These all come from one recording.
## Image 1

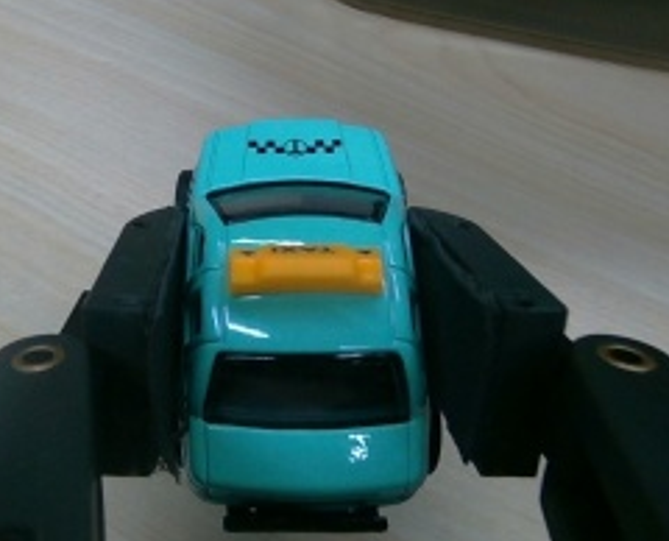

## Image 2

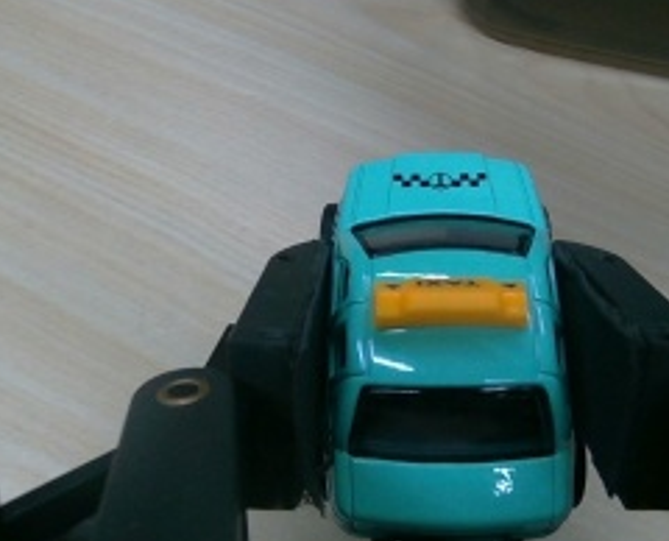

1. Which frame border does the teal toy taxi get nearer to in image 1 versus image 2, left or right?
Left.
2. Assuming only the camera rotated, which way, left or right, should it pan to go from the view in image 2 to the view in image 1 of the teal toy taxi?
Right.
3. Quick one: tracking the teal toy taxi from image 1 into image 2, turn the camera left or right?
Right.
